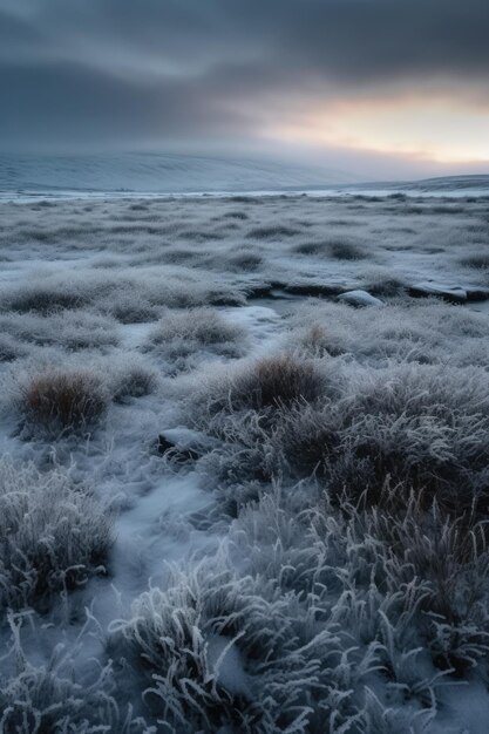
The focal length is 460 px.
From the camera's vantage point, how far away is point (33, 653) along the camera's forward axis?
5.76 feet

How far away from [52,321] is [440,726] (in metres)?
6.51

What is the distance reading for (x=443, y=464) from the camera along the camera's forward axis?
2.78 meters

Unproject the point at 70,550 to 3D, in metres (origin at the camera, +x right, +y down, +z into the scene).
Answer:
(-0.80, 0.85, 2.12)

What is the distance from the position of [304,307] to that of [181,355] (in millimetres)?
3331

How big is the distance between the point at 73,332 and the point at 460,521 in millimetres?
5311

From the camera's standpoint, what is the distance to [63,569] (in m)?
2.09

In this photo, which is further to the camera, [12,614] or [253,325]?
[253,325]

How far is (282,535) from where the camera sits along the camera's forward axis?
7.57ft

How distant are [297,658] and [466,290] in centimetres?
981

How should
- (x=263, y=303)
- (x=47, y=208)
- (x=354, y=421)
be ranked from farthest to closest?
(x=47, y=208), (x=263, y=303), (x=354, y=421)

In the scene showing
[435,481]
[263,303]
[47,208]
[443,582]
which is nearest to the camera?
[443,582]

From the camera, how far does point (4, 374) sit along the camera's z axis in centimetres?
474

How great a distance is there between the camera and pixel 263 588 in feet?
6.27

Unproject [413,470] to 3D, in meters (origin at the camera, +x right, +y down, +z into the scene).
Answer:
(1.02, 0.63, 2.77)

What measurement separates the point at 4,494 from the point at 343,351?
4.40 metres

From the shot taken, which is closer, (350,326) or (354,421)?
(354,421)

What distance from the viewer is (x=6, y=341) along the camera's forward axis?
223 inches

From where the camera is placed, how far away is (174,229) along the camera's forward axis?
21.1 meters

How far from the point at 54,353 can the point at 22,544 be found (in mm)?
3719

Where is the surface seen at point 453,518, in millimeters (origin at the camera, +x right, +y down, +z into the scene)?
(1105, 804, 2422)

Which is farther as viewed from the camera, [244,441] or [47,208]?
[47,208]

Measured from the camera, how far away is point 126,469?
3.23 m
